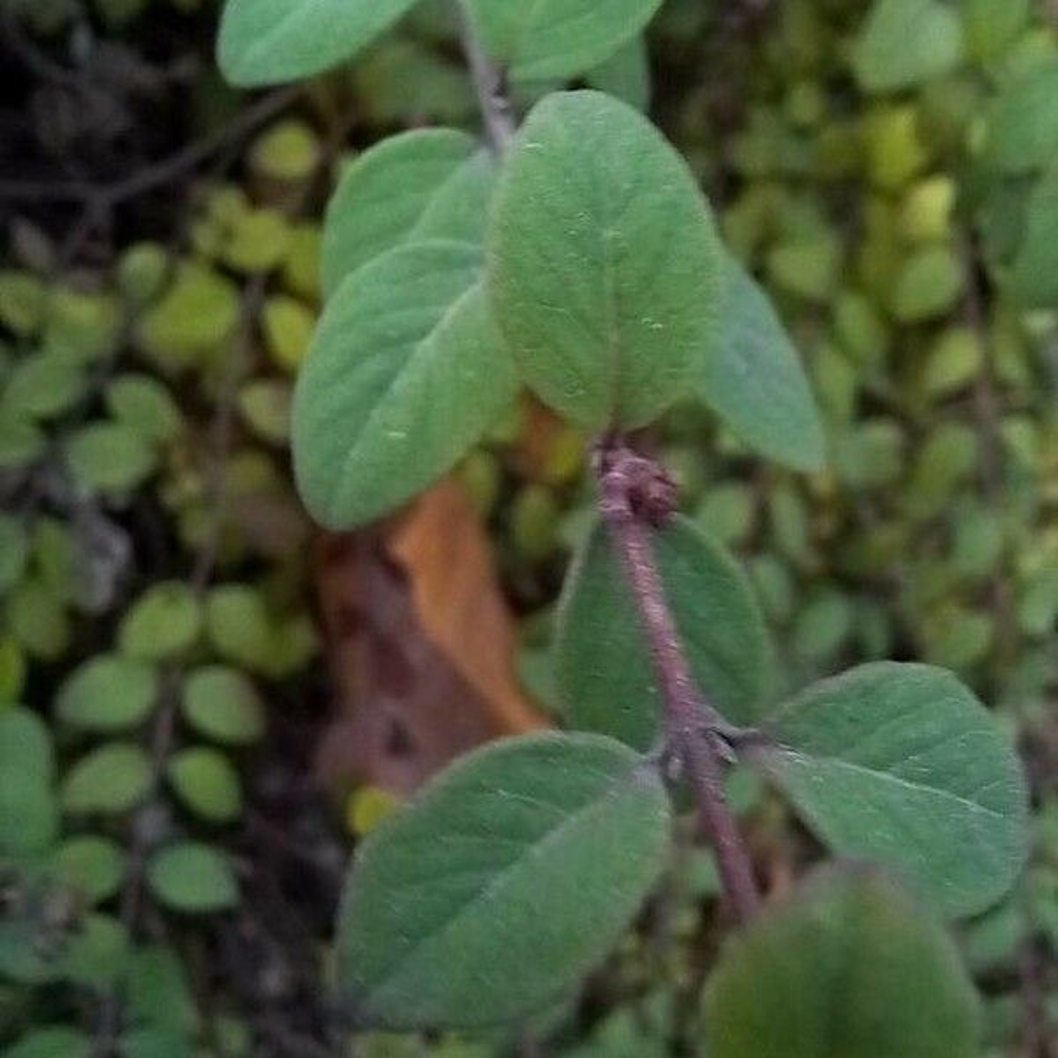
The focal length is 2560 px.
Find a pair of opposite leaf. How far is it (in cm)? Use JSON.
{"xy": [607, 845], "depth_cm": 21.4}
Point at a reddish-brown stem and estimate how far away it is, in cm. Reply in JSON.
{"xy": [672, 669], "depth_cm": 21.1}
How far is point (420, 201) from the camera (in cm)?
27.5
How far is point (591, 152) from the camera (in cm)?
21.9
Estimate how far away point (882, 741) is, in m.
0.227
